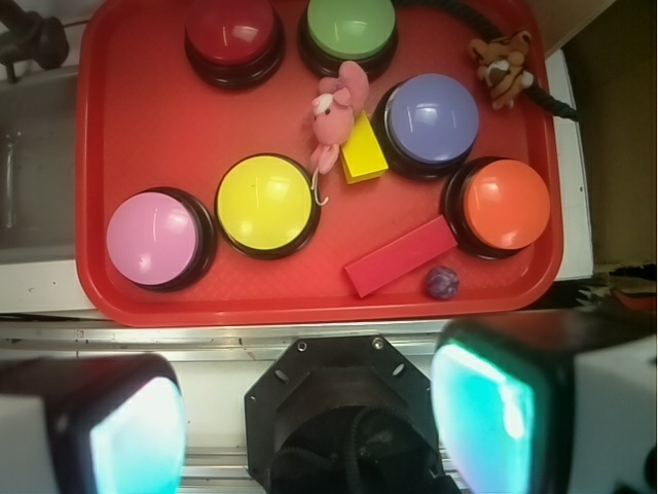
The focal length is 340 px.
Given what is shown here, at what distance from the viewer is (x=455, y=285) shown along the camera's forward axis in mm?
280

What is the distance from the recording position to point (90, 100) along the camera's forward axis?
0.278 metres

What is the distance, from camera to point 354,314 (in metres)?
0.274

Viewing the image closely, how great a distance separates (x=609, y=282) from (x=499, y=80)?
0.679 feet

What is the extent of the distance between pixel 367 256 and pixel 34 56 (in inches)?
13.74

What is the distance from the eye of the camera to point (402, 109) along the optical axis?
0.855ft

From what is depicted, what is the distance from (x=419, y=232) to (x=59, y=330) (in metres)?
0.319

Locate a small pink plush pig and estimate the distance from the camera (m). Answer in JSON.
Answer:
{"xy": [331, 112], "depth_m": 0.256}

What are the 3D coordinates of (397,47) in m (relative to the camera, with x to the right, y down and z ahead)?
(0.077, -0.184, 0.297)

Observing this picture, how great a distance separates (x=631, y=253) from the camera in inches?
10.75

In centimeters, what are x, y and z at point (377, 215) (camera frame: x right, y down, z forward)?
(5.6, -3.1, 29.0)

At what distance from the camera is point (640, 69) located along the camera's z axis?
24.6 cm

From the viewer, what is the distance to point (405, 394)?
0.258 m

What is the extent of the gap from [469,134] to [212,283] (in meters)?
0.239

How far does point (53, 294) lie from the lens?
0.281 metres

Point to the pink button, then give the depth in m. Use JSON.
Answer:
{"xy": [152, 239], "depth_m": 0.248}

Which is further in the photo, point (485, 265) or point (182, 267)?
point (485, 265)
